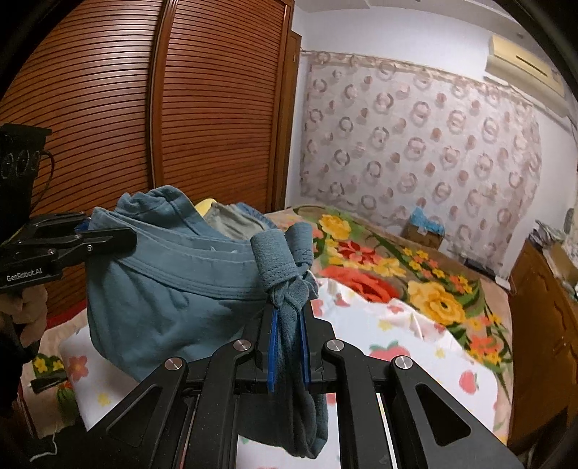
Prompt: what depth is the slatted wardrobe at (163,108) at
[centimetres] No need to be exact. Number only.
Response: 59

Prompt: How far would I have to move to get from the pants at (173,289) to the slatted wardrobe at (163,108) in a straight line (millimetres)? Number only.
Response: 749

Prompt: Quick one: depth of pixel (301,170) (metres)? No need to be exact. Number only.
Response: 2.21

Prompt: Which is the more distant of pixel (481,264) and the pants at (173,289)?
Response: pixel (481,264)

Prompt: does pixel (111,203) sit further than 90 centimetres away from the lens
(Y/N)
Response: N.

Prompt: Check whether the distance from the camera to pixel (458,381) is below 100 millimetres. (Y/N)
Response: N.

